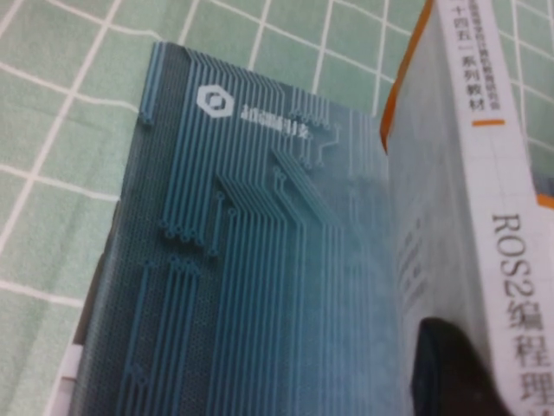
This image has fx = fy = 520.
What's the depth to pixel (x=250, y=16)? In mm, please. Depth: 329 millimeters.
Which of the two, pixel (x=82, y=272) or pixel (x=539, y=49), is further from the camera? That would be pixel (x=539, y=49).
Pixel (x=539, y=49) to pixel (x=180, y=32), how far? In mm, please. 307 millimeters or so.
